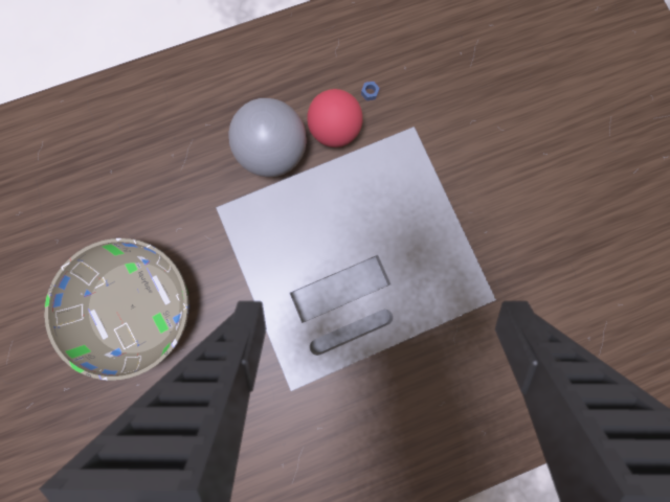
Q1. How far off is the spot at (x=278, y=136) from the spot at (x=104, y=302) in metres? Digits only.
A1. 0.18

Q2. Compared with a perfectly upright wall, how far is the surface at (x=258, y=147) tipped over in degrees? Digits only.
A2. 54

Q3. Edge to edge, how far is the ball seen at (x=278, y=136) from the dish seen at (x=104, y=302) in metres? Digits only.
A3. 0.08

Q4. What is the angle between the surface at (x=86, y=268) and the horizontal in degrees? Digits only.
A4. 64

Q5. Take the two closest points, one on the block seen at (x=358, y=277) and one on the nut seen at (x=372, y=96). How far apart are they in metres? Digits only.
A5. 0.05

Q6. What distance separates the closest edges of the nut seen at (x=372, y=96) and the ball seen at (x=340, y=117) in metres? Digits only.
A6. 0.02

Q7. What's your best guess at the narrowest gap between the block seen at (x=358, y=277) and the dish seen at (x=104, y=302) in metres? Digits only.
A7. 0.04

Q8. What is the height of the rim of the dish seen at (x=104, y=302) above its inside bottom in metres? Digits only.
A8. 0.03

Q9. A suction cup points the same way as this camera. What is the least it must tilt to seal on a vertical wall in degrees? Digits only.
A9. 83

